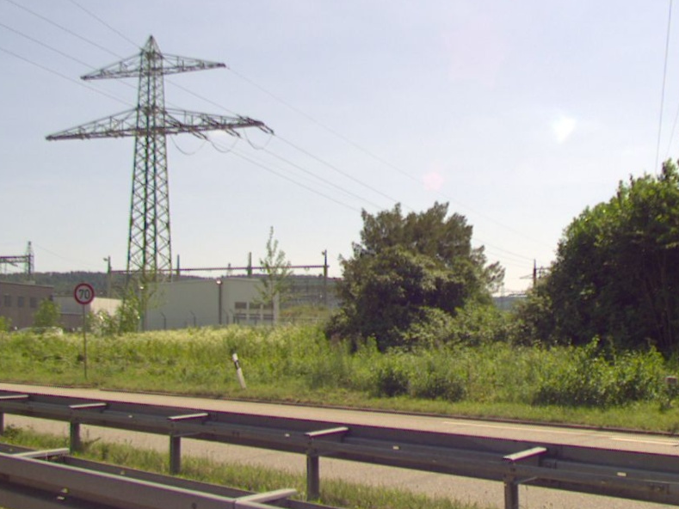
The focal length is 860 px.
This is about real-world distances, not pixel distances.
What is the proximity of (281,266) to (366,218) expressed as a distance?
4.52m

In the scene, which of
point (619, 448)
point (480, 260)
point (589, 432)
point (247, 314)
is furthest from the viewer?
point (247, 314)

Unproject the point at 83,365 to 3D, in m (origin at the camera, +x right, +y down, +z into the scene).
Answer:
(-9.79, 4.19, 33.21)

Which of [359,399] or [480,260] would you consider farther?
[480,260]

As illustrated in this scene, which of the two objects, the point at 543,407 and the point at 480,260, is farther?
the point at 480,260

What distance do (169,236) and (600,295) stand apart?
4625 cm

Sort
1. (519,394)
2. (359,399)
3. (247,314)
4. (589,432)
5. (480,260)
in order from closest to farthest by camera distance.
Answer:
1. (589,432)
2. (519,394)
3. (359,399)
4. (480,260)
5. (247,314)

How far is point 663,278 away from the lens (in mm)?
25066

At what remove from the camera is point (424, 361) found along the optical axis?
77.8ft

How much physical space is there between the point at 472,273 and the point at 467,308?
1328mm

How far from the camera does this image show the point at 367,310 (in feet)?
102

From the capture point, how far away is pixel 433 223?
3625 cm

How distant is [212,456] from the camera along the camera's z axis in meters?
11.0

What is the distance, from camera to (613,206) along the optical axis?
28.5 meters

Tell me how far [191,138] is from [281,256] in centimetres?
3243

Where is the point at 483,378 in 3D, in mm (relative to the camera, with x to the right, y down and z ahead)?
(3401, 2854, 19949)

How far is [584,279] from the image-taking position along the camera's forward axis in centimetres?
2682

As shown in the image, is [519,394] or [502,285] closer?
[519,394]

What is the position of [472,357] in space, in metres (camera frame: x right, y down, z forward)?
(3.92, 2.92, 24.82)

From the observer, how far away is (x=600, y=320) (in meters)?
25.6

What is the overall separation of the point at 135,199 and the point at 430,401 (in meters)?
50.5

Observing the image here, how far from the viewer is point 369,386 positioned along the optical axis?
2115 centimetres

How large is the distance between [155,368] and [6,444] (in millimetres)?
19137
